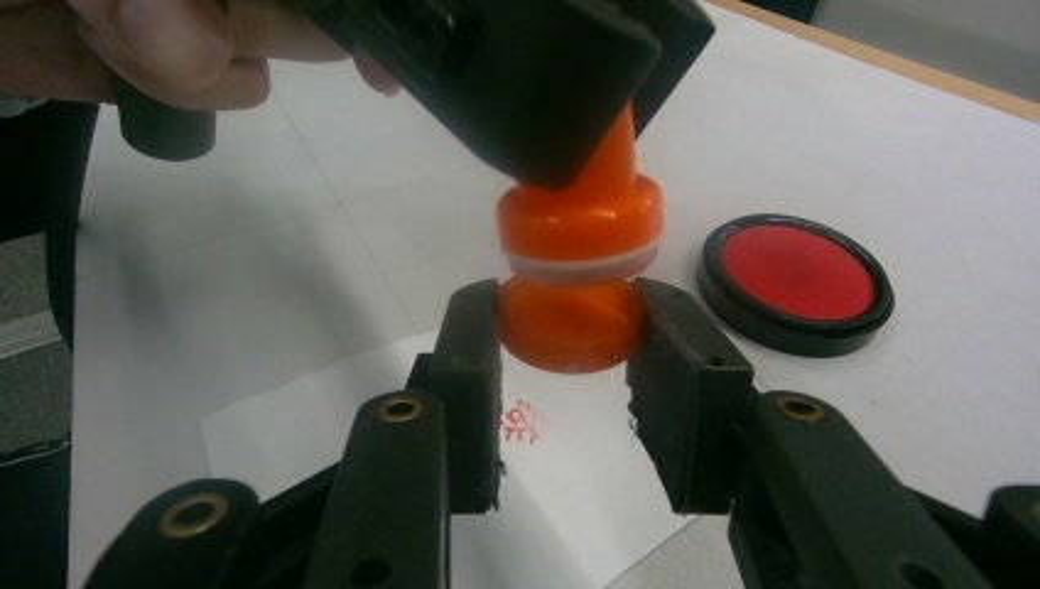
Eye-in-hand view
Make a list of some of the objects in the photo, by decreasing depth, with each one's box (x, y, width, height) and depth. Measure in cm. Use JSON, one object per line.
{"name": "red ink pad", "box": [697, 214, 198, 144], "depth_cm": 19.6}
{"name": "white paper sheet", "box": [201, 334, 486, 255], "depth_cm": 14.8}

